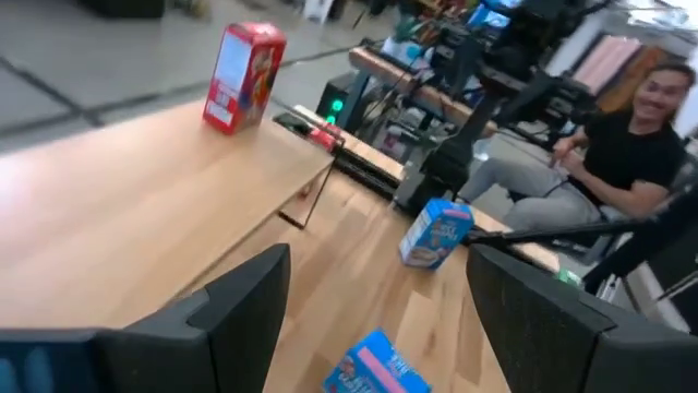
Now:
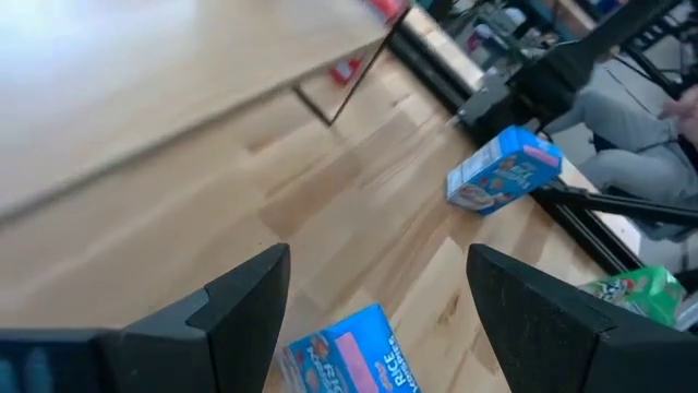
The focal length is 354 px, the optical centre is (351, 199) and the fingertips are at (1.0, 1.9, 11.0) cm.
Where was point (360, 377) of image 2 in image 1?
[380, 372]
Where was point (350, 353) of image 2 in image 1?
[369, 359]
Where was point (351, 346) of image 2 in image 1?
[369, 355]
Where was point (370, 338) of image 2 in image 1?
[379, 348]
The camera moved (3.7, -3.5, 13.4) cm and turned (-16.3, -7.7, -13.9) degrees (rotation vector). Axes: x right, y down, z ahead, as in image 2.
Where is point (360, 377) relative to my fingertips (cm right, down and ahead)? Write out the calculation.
Match in image 1: (380, 372)
Lens distortion: small
With the camera's turn undone = (380, 372) rotated by (16.3, 7.7, 13.9) degrees = (396, 269)
Disparity in y = 269 - 377 = -108 px
Pixels from centre = 269 - 199 = 70 px
Depth = (focal length * move down - pixels from centre * move ahead) / disparity = (354 * (-3.5) - 70 * 13.4) / (-108) = (-1239 - 938) / (-108) = -2177 / (-108) = 20.2 cm
Right of the camera = (x - centre x) * depth / focal length = (360 - 351) * 20.2 / 354 = 0.5 cm
Down from the camera = (y - centre y) * depth / focal length = (377 - 199) * 20.2 / 354 = 10.2 cm
From the fingertips = (right, down, depth) - fingertips = (0.5, 10.2, 20.2) - (1.0, 1.9, 11.0) = (-0.5, 8.3, 9.2) cm
If I closed now, would that point be between the fingertips? no
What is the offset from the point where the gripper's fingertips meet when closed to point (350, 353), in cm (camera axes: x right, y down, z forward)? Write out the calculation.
Match in image 1: (369, 359)
Lens distortion: small
With the camera's turn undone = (369, 359) rotated by (16.3, 7.7, 13.9) degrees = (389, 256)
Disparity in y = 256 - 353 = -97 px
Pixels from centre = 256 - 199 = 57 px
Depth = (focal length * move down - pixels from centre * move ahead) / disparity = (354 * (-3.5) - 57 * 13.4) / (-97) = (-1239 - 763.8) / (-97) = -2002.8 / (-97) = 20.6 cm
Right of the camera = (x - centre x) * depth / focal length = (350 - 351) * 20.6 / 354 = -0.1 cm
Down from the camera = (y - centre y) * depth / focal length = (353 - 199) * 20.6 / 354 = 9.0 cm
From the fingertips = (right, down, depth) - fingertips = (-0.1, 9.0, 20.6) - (1.0, 1.9, 11.0) = (-1.1, 7.1, 9.6) cm
If I closed now, would that point be between the fingertips? no
